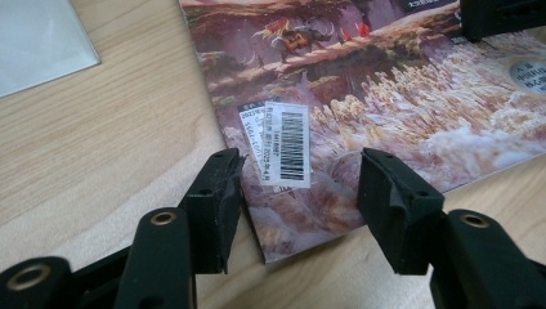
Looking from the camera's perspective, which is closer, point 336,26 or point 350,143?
point 350,143

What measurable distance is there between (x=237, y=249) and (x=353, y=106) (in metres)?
0.075

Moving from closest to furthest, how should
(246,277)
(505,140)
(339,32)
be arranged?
1. (246,277)
2. (505,140)
3. (339,32)

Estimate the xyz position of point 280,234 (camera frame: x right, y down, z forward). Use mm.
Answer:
(2, 26, 92)

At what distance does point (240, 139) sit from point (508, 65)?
0.500ft

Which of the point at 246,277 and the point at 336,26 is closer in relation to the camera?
the point at 246,277

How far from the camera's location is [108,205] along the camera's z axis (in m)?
0.106

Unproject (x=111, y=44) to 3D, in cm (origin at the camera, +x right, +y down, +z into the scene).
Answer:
(-8.3, -5.7, 14.3)

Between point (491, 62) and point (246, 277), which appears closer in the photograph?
point (246, 277)

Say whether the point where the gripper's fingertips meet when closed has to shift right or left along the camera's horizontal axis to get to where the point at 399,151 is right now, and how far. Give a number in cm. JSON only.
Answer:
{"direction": "right", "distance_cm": 4.0}

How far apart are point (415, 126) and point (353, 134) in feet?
0.095

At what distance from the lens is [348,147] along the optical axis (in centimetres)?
10.6

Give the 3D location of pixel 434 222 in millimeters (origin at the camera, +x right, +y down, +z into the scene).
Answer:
(39, 16, 68)

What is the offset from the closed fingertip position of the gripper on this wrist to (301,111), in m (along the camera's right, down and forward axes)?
(0.002, -0.025, 0.000)

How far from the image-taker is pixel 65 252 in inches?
3.82

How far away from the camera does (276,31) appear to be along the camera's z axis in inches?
5.60

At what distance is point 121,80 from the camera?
13.3 cm

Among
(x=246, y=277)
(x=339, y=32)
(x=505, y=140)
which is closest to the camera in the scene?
(x=246, y=277)

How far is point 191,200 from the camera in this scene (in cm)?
6.9

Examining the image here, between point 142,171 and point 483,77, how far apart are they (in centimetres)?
16.9

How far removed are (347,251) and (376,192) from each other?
0.110 feet

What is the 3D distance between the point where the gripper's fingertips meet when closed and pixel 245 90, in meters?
0.041

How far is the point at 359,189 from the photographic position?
9.4 cm

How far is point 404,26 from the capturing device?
16.0 centimetres

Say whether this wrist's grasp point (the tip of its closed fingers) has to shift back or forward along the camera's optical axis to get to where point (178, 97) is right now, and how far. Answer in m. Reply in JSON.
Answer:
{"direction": "forward", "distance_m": 0.018}

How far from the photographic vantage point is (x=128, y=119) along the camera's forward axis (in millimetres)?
124

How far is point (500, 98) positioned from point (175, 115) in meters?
0.154
